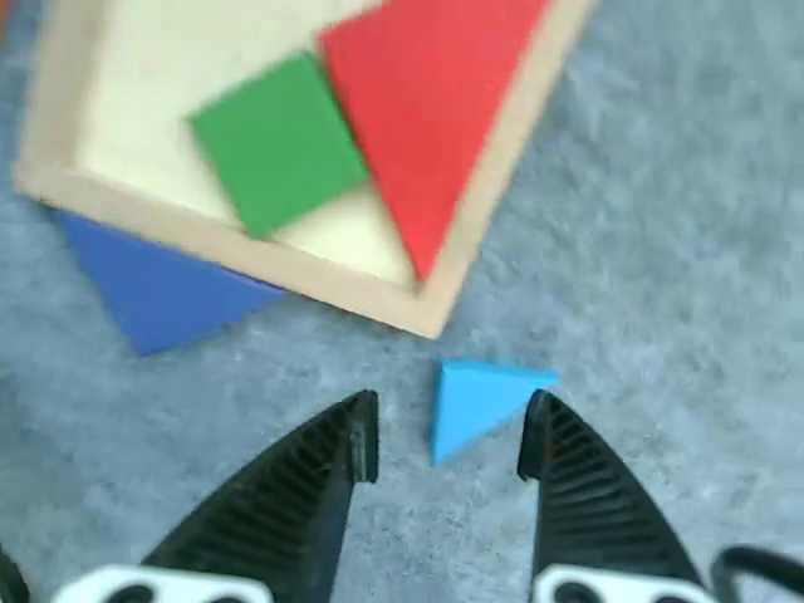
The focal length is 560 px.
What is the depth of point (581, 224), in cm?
15.9
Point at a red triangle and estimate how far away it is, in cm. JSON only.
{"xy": [434, 102], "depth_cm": 14.2}
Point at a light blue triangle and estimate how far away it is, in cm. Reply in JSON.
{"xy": [478, 396], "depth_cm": 16.4}
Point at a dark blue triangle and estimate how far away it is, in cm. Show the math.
Pixel: (157, 283)
Edge pixels: (132, 346), (168, 249)
Size in pixels = sqrt((168 - 132)^2 + (346 - 249)^2) = 103 px
Real size: about 3.1 cm
Depth = focal length * real size / size in pixels = 560 * 3.1 / 103 = 16.9 cm
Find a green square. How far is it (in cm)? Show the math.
Pixel: (279, 141)
Edge pixels: (219, 178), (341, 110)
Size in pixels = sqrt((341 - 219)^2 + (178 - 110)^2) = 140 px
Real size: about 3.6 cm
Depth = focal length * real size / size in pixels = 560 * 3.6 / 140 = 14.4 cm
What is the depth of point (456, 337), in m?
0.17
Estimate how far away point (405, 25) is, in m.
0.14
